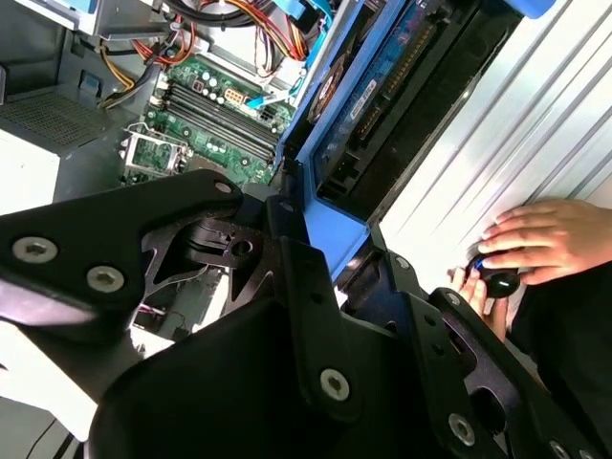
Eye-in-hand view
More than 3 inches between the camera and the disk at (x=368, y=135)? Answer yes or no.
yes
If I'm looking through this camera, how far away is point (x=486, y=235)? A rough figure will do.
Point (x=486, y=235) sits about 19 inches away.
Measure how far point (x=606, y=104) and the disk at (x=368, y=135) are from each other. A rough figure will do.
Close to 17 inches.
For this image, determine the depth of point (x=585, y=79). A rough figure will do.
16 inches from the camera.
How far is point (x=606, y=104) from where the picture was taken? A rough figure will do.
16 inches, roughly.
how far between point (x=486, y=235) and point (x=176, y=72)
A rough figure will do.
The distance is about 17 inches.
